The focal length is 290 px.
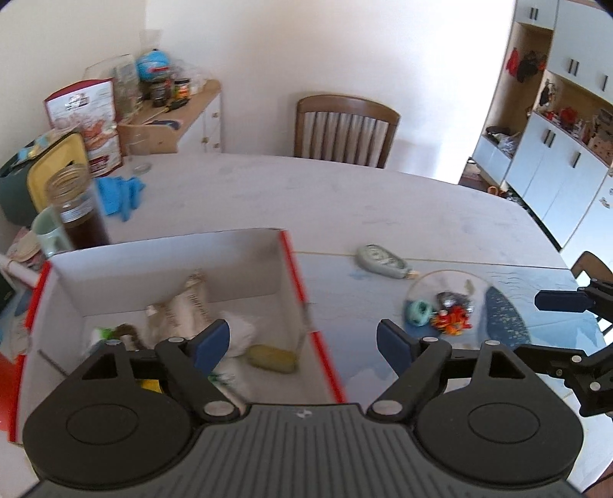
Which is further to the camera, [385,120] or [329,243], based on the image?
[385,120]

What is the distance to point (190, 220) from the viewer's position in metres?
0.45

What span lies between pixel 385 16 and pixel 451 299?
44.82 inches

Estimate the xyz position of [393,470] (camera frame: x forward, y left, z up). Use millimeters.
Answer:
(40, -16, -39)

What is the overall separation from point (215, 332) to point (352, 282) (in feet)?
0.96

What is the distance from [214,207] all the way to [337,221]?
21.3 cm

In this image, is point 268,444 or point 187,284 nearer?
point 268,444

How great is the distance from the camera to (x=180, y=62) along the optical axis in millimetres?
887

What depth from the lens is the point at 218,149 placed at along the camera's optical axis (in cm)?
113.0

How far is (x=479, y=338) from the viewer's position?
0.34m

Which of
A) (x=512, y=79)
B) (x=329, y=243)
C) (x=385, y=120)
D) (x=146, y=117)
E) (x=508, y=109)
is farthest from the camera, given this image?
(x=508, y=109)

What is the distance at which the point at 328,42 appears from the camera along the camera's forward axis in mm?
919

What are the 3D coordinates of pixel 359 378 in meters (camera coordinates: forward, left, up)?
(0.294, -0.061, -0.136)

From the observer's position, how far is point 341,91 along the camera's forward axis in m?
1.08

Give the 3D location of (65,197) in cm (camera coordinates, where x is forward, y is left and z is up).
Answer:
(21.3, 24.3, 5.9)

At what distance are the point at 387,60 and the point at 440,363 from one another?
50.33 inches

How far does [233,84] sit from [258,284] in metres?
1.04

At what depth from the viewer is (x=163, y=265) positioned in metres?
0.28

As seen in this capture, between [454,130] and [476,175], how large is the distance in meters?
1.67

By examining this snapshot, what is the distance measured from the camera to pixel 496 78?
3.175 feet

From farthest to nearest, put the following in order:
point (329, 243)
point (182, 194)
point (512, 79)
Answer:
point (512, 79) > point (182, 194) > point (329, 243)

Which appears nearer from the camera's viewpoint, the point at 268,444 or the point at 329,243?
the point at 268,444

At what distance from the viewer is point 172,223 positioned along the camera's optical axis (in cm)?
43.8
